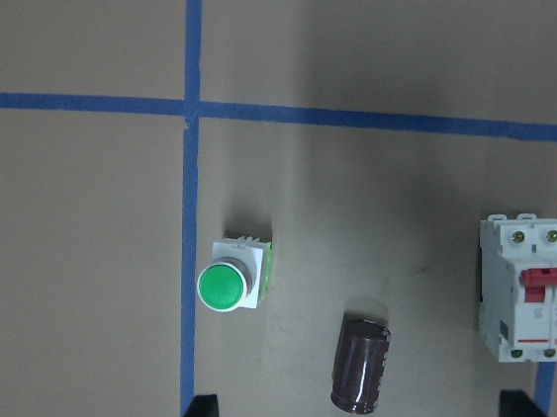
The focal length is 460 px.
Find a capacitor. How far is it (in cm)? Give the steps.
Pixel: (363, 340)
Edges: (349, 411), (368, 320)
Span in pixels = sqrt((368 - 349)**2 + (411 - 320)**2) = 93 px
Real span ~ 5.6 cm
Distance from the camera = focal length * real span / span in pixels = 460 * 5.6 / 93 = 27.7 cm
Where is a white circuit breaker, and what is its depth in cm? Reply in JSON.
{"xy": [535, 286], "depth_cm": 21.9}
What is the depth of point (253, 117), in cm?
28.2
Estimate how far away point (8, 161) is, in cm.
29.8
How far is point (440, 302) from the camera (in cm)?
29.3
